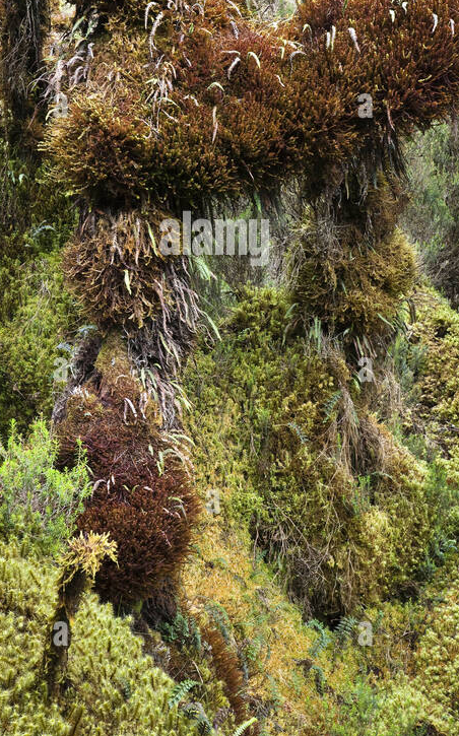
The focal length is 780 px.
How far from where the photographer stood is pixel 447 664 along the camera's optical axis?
5448 mm

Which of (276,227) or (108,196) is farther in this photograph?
(276,227)

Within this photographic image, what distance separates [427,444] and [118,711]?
4308 mm

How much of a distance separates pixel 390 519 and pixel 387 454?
1.65 ft

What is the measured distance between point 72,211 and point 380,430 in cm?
328

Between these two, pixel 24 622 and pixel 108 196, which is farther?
pixel 108 196

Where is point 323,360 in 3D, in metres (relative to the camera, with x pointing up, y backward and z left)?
(0.07, -6.25, -0.75)

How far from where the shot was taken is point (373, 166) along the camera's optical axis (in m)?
5.43

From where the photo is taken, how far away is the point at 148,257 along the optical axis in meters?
4.57

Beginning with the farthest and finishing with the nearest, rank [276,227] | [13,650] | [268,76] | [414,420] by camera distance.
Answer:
[414,420]
[276,227]
[268,76]
[13,650]

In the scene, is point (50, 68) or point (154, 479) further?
point (50, 68)

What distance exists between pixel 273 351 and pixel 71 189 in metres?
2.52

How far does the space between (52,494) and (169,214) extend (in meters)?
1.79

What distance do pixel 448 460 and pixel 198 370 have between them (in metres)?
2.43

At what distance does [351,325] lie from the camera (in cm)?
619

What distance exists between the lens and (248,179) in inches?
187

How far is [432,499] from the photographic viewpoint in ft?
21.4

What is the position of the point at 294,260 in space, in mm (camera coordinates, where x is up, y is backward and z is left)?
(908, -6448, -546)

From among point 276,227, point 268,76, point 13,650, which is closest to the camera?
point 13,650

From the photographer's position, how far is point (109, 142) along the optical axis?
4.38 meters

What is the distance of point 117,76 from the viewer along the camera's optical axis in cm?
456

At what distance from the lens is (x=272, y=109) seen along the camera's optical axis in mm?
4610

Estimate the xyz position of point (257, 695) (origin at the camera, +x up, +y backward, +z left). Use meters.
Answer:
(-1.95, -4.90, -0.16)
